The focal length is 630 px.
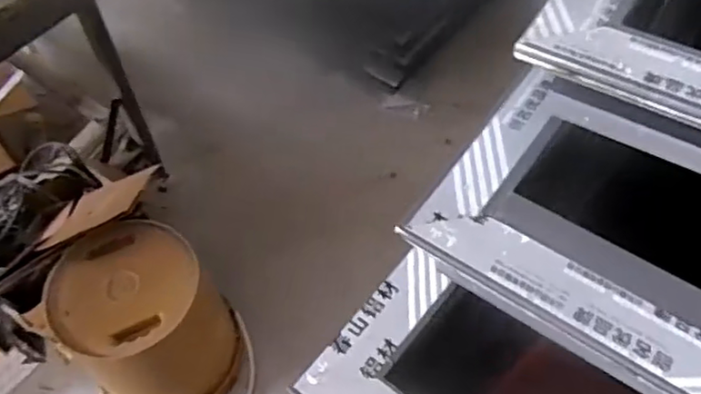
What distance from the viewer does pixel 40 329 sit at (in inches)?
48.59

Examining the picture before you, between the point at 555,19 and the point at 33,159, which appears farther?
the point at 33,159

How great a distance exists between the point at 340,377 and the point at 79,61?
1675 mm

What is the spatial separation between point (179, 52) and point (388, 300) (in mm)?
1586

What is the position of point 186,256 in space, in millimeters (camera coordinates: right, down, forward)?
(-284, 104, 1085)

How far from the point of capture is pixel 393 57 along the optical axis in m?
1.67

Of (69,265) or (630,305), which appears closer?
(630,305)

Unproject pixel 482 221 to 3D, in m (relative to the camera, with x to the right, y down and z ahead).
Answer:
(0.090, 0.017, 0.431)

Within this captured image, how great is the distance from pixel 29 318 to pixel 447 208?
3.504ft

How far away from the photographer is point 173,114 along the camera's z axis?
1885 mm

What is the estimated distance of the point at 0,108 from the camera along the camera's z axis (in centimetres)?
158.7

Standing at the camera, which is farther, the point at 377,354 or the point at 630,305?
the point at 377,354

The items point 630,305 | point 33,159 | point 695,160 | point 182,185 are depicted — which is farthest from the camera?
point 182,185

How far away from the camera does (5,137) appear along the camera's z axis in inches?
63.77

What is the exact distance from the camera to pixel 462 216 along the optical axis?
0.43 m

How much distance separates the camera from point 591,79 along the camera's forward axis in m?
0.40

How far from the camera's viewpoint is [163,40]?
186.3 centimetres

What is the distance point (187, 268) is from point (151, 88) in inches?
36.80

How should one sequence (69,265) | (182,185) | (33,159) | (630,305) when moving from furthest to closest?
1. (182,185)
2. (33,159)
3. (69,265)
4. (630,305)

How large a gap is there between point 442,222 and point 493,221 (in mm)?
34

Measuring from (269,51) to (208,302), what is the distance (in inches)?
39.73

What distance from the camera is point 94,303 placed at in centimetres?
106.7

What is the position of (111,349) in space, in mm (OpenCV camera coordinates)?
(-400, 257, 1036)
